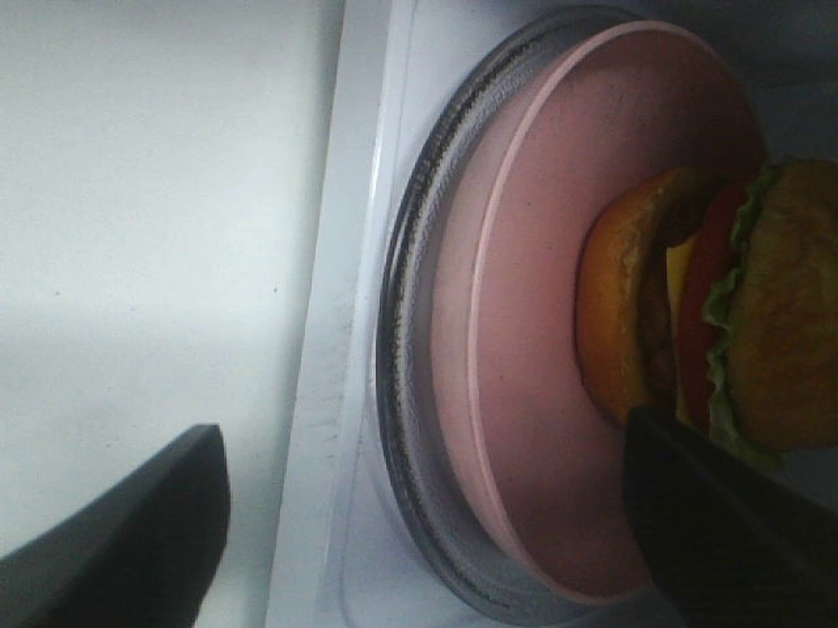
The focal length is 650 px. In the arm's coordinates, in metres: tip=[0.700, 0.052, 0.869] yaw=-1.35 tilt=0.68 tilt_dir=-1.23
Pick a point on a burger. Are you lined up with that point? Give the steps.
Burger: pixel (707, 315)
Spot straight below the gripper: (171, 299)
Gap right in the picture ≈ 0.112 m
Gap up in the picture ≈ 0.004 m
Picture right, in the arm's axes = (cos(yaw), sin(yaw)) = (cos(-1.35), sin(-1.35)) = (0.219, -0.976)
Picture up, in the arm's axes = (-sin(yaw), cos(yaw)) = (0.976, 0.219)
Move = gap right × picture right + gap up × picture up = 0.112 × (0.219, -0.976) + 0.004 × (0.976, 0.219) = (0.028, -0.108) m
New position = tip + move = (0.700, 0.052) + (0.028, -0.108) = (0.728, -0.056) m
Length of the move = √(0.028² + (-0.108)²) = 0.112 m
Lined up (within 0.02 m)? 0.112 ≥ 0.02, so no
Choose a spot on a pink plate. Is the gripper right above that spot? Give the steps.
Pink plate: pixel (524, 329)
Spot straight below the gripper: (171, 299)
Gap right in the picture ≈ 0.095 m
Gap up in the picture ≈ -0.012 m
Picture right, in the arm's axes = (cos(yaw), sin(yaw)) = (cos(-1.35), sin(-1.35)) = (0.219, -0.976)
Picture up, in the arm's axes = (-sin(yaw), cos(yaw)) = (0.976, 0.219)
Move = gap right × picture right + gap up × picture up = 0.095 × (0.219, -0.976) + (-0.012) × (0.976, 0.219) = (0.009, -0.095) m
New position = tip + move = (0.700, 0.052) + (0.009, -0.095) = (0.709, -0.043) m
Length of the move = √(0.009² + (-0.095)²) = 0.095 m
Lined up (within 0.02 m)? 0.095 ≥ 0.02, so no
